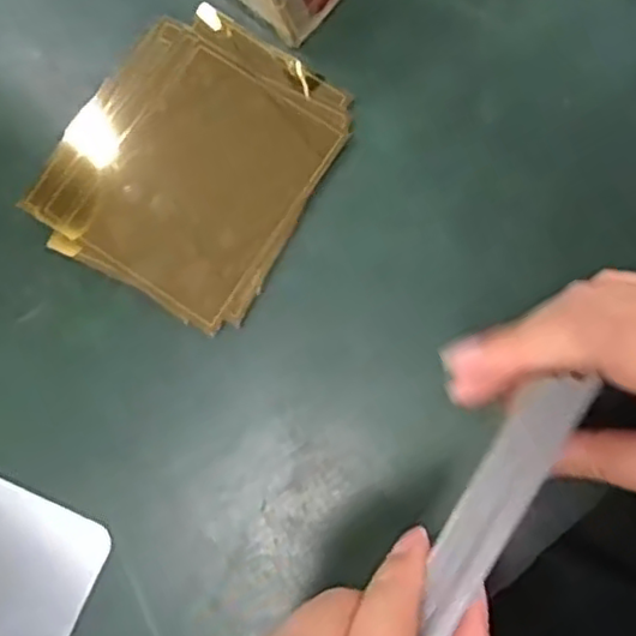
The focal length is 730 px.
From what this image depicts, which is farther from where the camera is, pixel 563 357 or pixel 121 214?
pixel 121 214

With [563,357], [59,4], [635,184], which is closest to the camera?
[563,357]

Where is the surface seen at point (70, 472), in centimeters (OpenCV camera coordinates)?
(-9.4, 5.8, 30.5)

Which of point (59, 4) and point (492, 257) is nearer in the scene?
point (492, 257)

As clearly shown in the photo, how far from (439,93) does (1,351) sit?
0.207 metres

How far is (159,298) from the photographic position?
302 millimetres

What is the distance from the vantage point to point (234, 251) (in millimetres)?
302

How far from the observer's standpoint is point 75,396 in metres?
0.308

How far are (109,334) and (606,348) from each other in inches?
7.64

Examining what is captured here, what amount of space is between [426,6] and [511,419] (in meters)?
0.185

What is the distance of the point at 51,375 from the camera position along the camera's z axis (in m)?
0.310

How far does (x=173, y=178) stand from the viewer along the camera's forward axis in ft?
1.003

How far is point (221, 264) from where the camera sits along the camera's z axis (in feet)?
0.989

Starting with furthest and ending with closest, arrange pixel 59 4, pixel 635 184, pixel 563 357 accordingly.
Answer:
pixel 59 4 → pixel 635 184 → pixel 563 357

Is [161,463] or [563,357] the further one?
[161,463]

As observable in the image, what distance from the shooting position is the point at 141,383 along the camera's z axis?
1.002ft

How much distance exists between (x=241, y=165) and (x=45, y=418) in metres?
0.126

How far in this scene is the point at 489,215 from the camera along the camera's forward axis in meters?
0.290

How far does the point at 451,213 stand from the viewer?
0.292m

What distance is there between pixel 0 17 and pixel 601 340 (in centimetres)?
29.2

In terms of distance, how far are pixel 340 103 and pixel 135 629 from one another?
218mm

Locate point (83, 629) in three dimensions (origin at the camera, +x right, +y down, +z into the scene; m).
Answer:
(-0.085, 0.113, 0.300)

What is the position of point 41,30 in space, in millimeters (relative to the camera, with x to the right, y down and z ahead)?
(-123, -129, 328)
